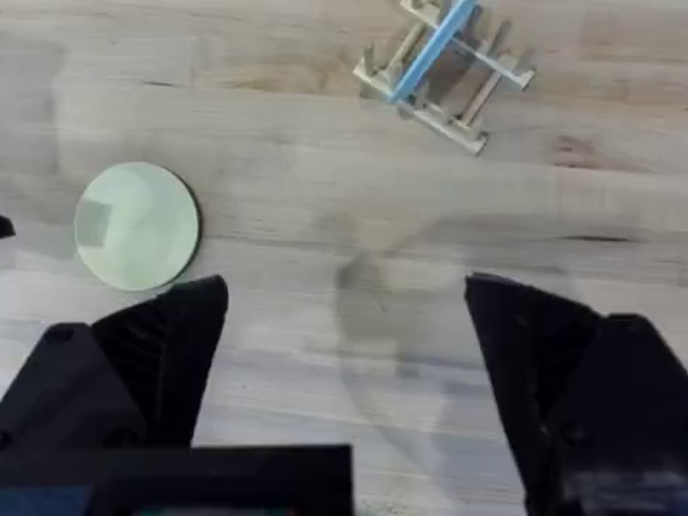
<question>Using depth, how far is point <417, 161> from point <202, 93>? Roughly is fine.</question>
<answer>20cm</answer>
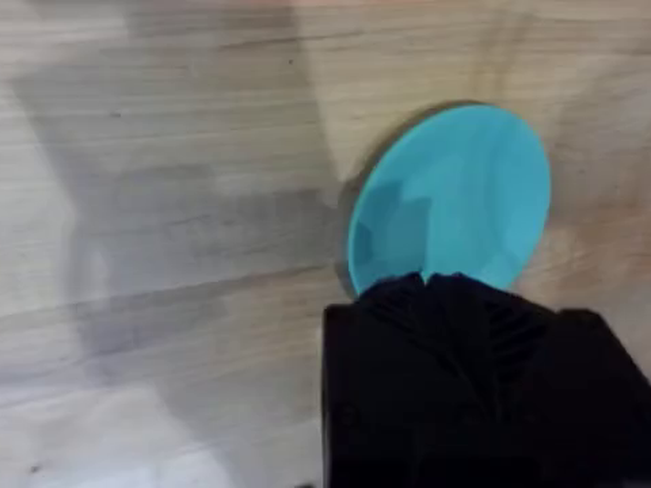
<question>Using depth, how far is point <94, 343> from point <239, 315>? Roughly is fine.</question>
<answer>6cm</answer>
